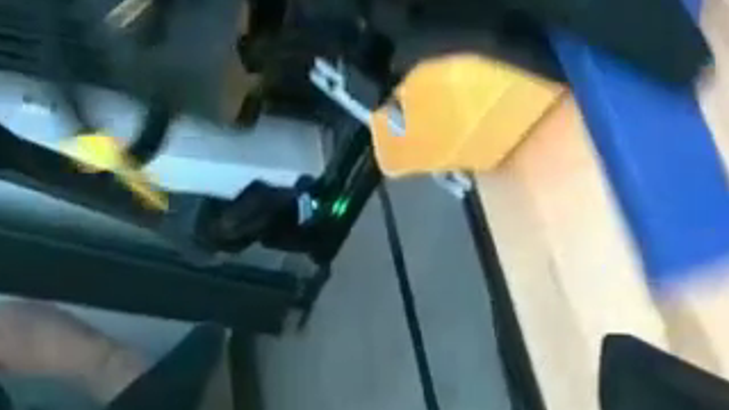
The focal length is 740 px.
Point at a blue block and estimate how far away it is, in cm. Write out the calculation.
Position in the image: (643, 115)
Edge pixels: (604, 166), (706, 125)
Size in pixels = sqrt((706 - 604)^2 + (166 - 125)^2) = 110 px
Actual size: about 2.6 cm
Distance = focal length * actual size / size in pixels = 740 * 2.6 / 110 = 17.5 cm
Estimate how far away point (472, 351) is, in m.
2.125
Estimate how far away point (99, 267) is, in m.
3.086
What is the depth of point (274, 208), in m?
0.758
